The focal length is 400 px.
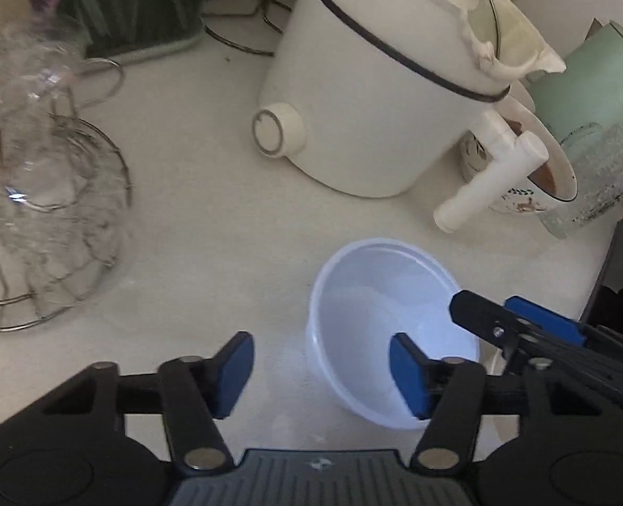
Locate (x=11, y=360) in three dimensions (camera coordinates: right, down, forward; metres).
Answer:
(-0.168, 0.060, 0.169)

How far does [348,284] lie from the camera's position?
0.272 meters

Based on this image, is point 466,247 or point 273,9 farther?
point 273,9

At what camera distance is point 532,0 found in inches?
23.71

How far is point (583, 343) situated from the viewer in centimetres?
17.0

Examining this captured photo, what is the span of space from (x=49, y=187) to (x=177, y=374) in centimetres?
10.3

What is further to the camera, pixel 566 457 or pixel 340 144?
pixel 340 144

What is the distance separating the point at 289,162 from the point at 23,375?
24.5 centimetres

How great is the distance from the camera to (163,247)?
0.238 m

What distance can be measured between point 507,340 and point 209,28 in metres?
0.390

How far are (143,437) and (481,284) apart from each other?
0.971 feet

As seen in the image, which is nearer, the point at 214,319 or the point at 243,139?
the point at 214,319

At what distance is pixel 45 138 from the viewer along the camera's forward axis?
0.129m

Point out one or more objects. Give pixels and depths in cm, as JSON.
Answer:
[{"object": "white plastic bowl", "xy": [376, 309], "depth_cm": 27.9}]

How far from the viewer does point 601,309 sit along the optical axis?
394 millimetres

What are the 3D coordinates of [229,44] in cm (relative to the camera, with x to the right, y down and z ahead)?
(-8.4, -21.0, 35.5)

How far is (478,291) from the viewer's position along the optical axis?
0.329m

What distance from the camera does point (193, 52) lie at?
33.2 cm
